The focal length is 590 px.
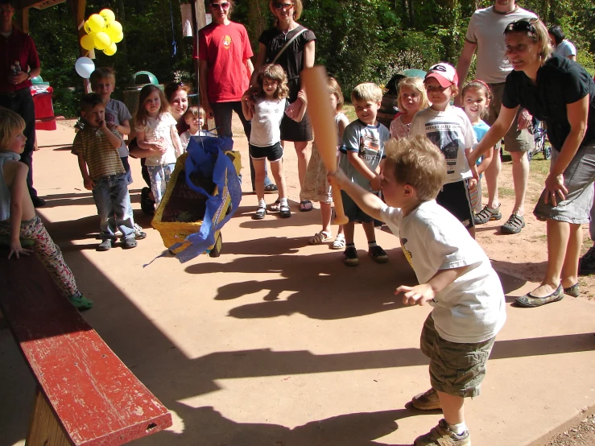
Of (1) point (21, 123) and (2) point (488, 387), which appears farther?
(1) point (21, 123)

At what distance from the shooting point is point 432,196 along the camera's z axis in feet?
7.45

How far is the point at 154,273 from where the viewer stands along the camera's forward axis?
4391 millimetres

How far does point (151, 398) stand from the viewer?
2.06 m

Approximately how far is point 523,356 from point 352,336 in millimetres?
915

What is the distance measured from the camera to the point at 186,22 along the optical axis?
5961 mm

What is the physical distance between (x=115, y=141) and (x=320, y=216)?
6.42 ft

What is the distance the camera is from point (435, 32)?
19.3 metres

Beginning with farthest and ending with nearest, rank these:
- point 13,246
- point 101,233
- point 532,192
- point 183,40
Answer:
point 183,40 → point 532,192 → point 101,233 → point 13,246

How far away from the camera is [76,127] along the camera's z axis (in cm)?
489

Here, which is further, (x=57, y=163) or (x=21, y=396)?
(x=57, y=163)

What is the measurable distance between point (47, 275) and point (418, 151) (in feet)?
7.03

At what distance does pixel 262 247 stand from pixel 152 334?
5.07 ft

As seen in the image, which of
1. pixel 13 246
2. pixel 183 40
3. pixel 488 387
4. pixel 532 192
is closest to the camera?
pixel 488 387

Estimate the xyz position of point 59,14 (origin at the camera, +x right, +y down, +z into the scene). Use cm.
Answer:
(-872, -764, 2158)

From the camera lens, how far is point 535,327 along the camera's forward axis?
3365 mm

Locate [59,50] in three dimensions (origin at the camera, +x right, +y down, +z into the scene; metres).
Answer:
(-7.91, -5.75, 19.58)

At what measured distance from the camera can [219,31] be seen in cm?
536

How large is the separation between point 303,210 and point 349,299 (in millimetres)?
2001

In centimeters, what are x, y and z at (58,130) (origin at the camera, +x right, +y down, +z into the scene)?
(-470, -181, 1156)

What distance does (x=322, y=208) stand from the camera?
190 inches

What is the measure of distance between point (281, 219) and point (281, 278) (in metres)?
1.37

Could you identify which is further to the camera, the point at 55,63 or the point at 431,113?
the point at 55,63
